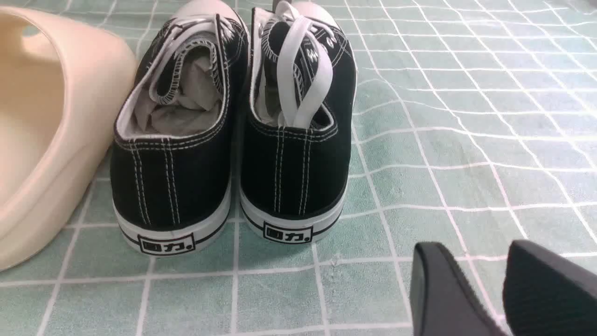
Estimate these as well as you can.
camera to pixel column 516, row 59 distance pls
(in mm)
Approximately 535 millimeters.

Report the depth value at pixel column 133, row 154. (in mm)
Depth: 190 millimeters.

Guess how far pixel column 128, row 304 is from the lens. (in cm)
21.4 centimeters or so.

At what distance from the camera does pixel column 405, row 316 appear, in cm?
Roughly 23.9 centimeters.

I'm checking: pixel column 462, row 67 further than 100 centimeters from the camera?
No.

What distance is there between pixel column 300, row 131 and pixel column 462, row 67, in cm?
I'd say 35.5 centimeters.

